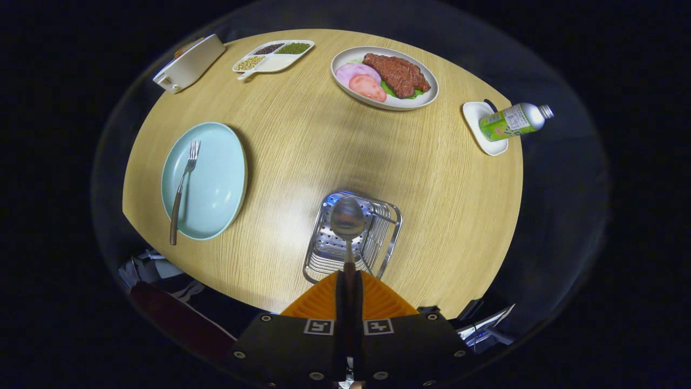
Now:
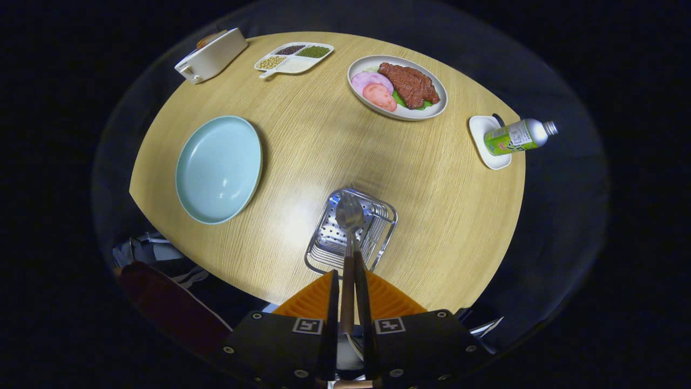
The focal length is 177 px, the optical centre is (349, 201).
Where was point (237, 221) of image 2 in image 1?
[229, 234]
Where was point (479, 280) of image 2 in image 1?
[487, 270]
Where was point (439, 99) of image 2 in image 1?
[430, 87]
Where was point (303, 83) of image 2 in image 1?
[284, 81]
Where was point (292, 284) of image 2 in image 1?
[295, 293]
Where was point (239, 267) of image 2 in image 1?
[238, 279]
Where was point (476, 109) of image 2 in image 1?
[468, 96]
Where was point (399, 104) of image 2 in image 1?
[389, 94]
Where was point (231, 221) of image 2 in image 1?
[223, 234]
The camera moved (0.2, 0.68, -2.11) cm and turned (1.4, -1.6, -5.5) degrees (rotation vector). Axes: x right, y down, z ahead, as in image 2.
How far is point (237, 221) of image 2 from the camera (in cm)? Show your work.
In image 1: (229, 234)
Lens distortion: too large to triangulate
Depth by eye ≈ 25.9 cm
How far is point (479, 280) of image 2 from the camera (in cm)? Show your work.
In image 1: (487, 270)
Lens distortion: too large to triangulate
Depth by eye ≈ 29.8 cm
